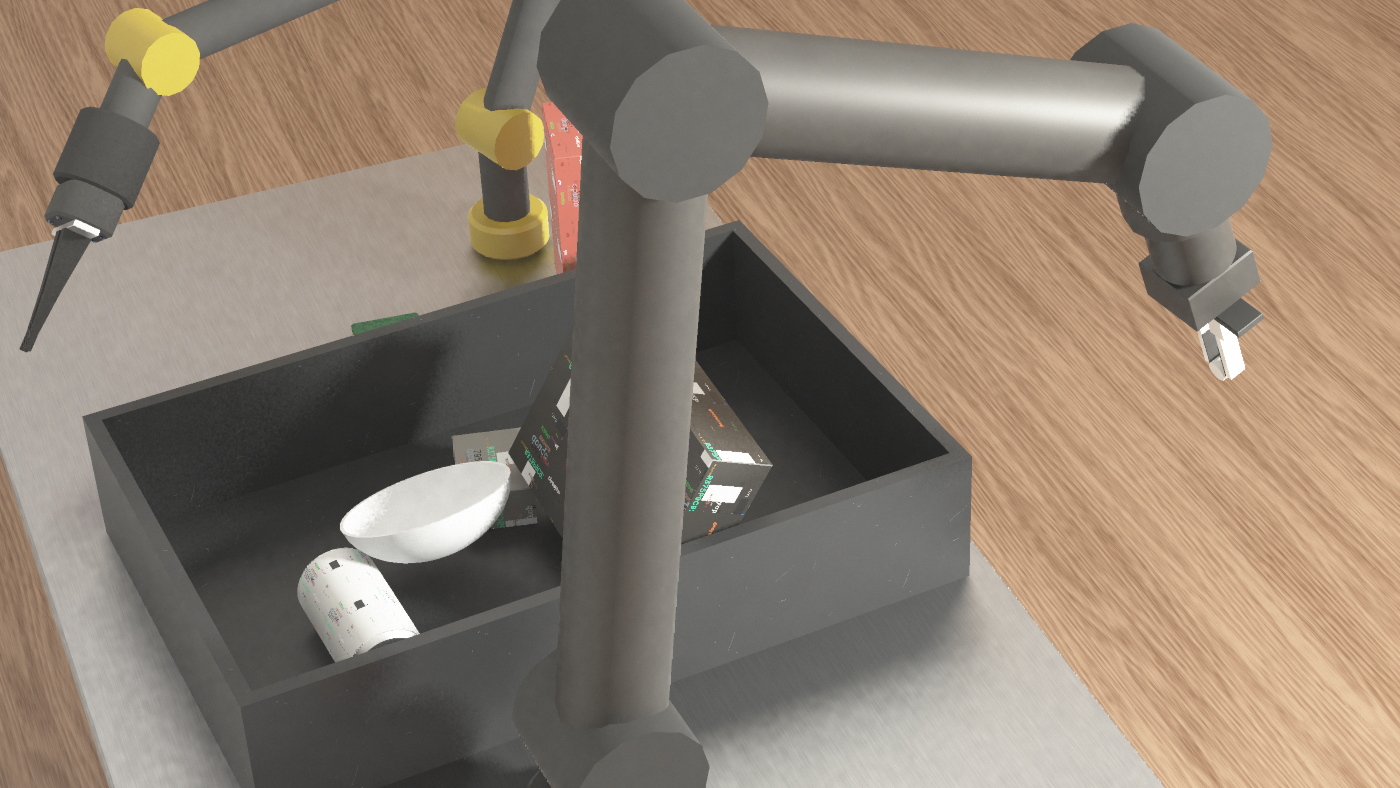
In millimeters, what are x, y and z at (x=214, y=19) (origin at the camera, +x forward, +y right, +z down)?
(2403, -421, -325)

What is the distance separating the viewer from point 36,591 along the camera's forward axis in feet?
10.688

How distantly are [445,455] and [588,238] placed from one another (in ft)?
2.326

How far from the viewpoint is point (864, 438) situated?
7.584 feet

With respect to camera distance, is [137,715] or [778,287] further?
[778,287]

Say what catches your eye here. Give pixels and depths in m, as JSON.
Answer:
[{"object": "bowl", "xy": [428, 506], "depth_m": 2.264}]

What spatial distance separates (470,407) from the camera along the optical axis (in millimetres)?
2413

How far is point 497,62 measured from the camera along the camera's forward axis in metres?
2.564

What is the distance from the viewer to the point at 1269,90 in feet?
13.446

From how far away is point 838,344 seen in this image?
2.304m

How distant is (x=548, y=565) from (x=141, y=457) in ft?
1.145

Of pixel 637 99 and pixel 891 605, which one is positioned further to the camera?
pixel 891 605

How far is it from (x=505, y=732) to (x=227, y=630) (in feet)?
0.878

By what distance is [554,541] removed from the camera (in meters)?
2.283

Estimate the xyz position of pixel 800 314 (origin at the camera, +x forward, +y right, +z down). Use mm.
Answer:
(2359, 86, -68)

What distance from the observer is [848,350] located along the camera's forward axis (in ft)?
7.508

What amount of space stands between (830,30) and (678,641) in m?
2.318

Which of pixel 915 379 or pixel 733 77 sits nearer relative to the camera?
pixel 733 77
